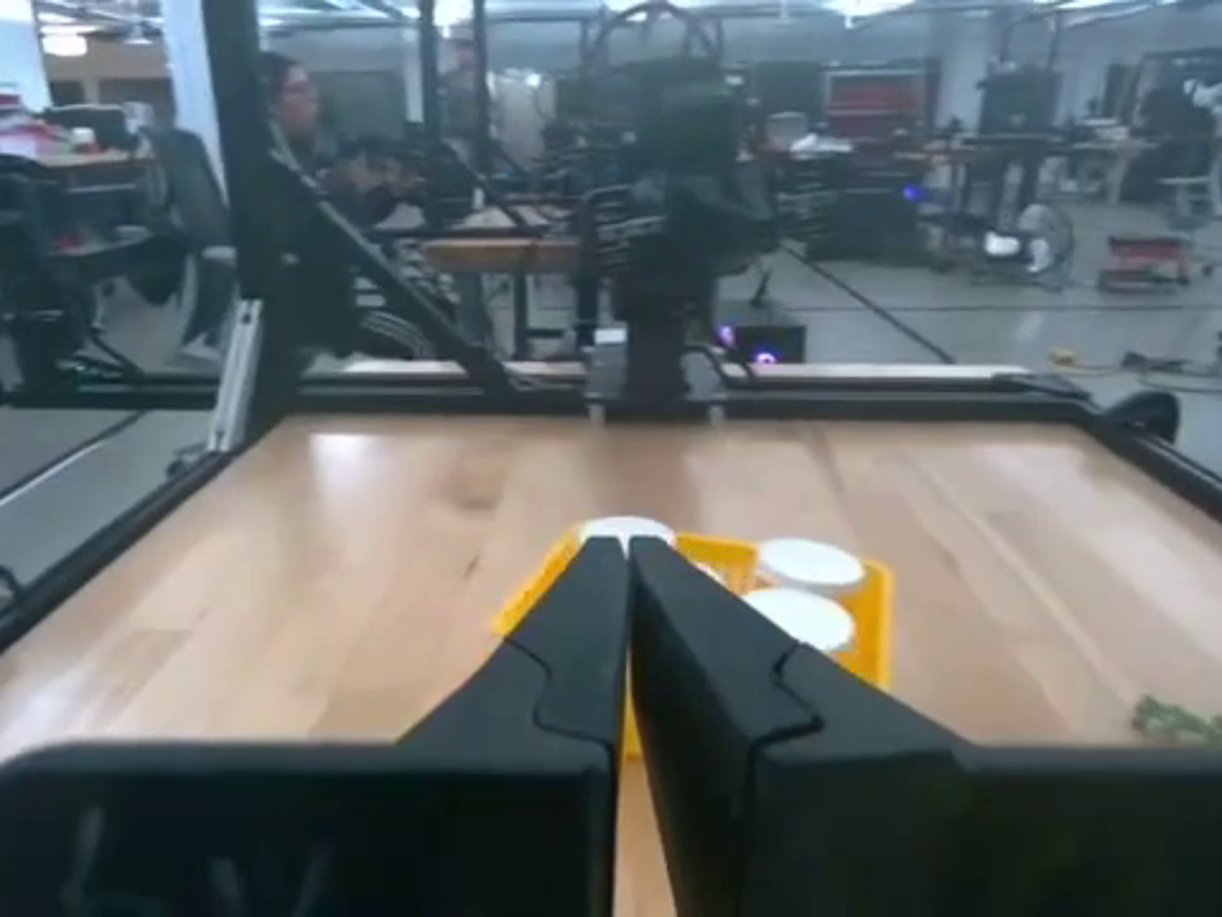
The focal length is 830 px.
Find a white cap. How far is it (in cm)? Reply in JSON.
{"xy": [826, 615], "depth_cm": 32.4}
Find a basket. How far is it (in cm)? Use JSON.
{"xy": [729, 556], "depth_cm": 40.8}
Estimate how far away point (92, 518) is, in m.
0.641
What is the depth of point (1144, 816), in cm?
3.5
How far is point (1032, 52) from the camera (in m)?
3.945
